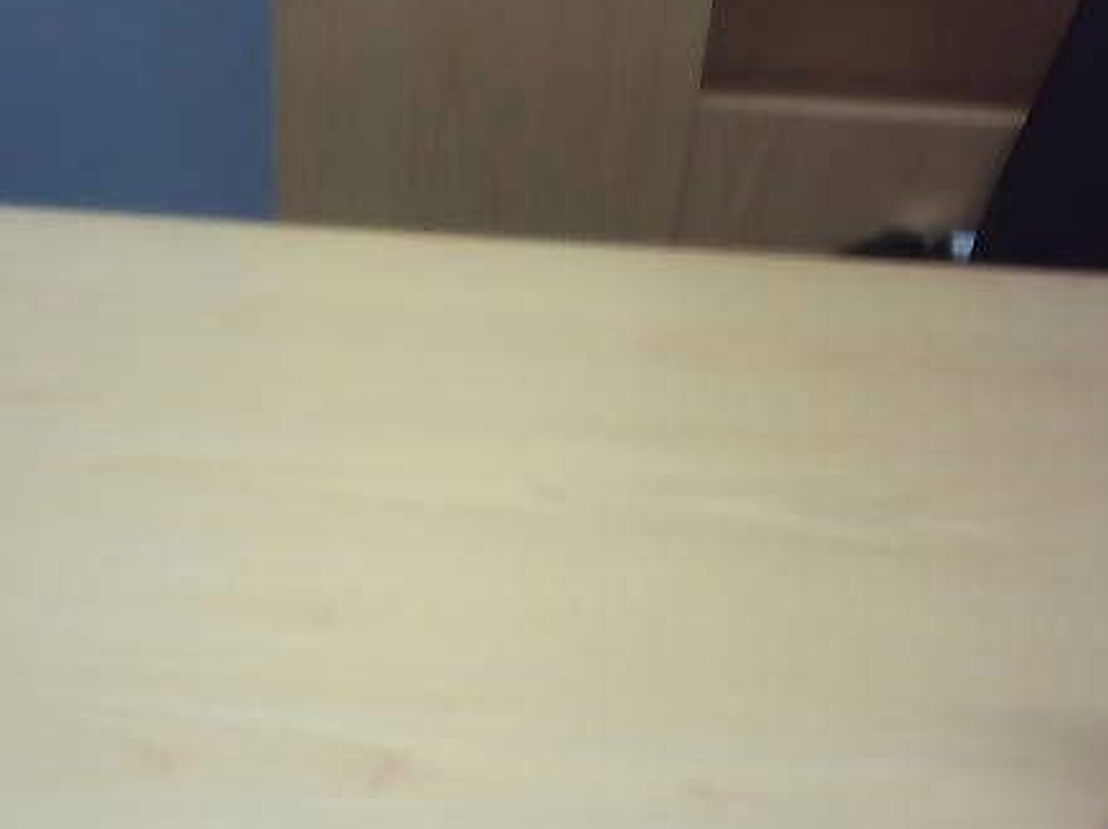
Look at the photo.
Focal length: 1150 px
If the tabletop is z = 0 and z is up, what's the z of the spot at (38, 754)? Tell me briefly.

It's 0.0 inches up.

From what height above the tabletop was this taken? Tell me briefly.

It's 9.2 inches up.

